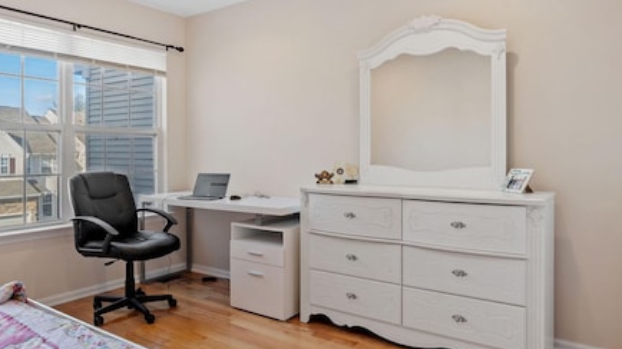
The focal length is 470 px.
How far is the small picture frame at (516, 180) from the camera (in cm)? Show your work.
Endpoints: (503, 190), (533, 169)
Actual span ≈ 20.1 cm
Span in the image = √((533 − 503)² + (190 − 169)²) = 37 px
Depth = focal length × actual span ÷ span in the image = 470 × 20.1 ÷ 37 = 255.3 cm
